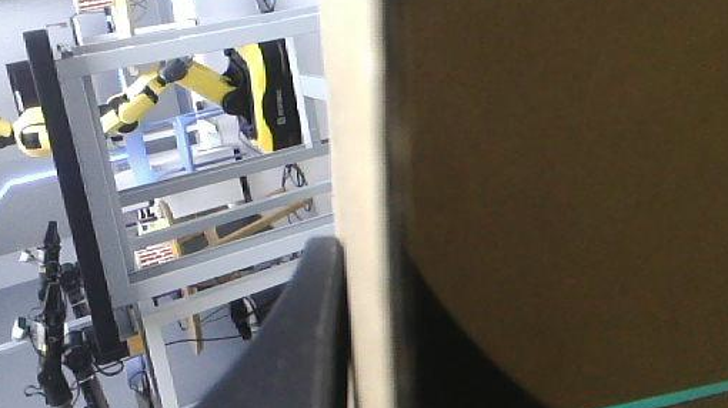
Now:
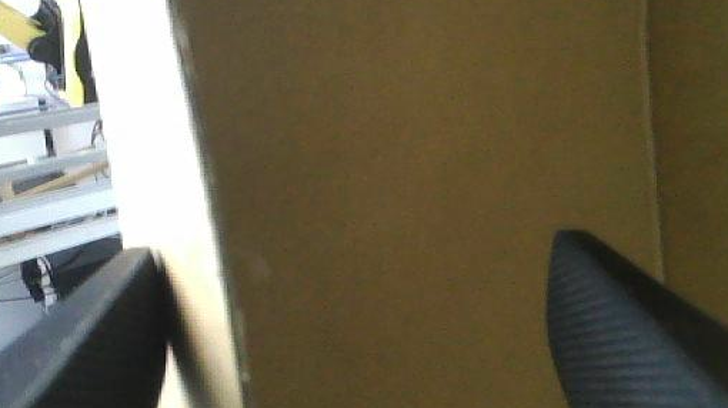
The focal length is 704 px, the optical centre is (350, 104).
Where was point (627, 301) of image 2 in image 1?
on the gripper
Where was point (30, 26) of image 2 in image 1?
[222, 82]
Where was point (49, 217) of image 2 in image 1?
[252, 259]
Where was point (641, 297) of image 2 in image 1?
on the gripper
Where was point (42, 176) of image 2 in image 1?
[242, 220]
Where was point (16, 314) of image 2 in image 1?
[227, 351]
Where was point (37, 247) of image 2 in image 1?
[243, 287]
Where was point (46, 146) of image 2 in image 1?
[243, 192]
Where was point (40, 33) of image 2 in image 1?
[231, 88]
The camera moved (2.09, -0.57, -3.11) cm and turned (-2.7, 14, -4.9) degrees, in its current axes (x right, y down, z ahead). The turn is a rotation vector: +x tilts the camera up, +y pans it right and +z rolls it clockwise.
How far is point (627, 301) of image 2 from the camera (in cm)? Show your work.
In image 1: it moves with the camera, so can't triangulate
Depth ≈ 9.1 cm
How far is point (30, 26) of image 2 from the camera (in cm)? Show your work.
In image 1: (222, 82)
Lens distortion: small
With the camera's turn undone = (222, 82) rotated by (2.7, -14, 4.9) degrees = (36, 26)
Shift in x = 36 - 30 = 6 px, too small to triangulate
Depth ≈ 357.6 cm
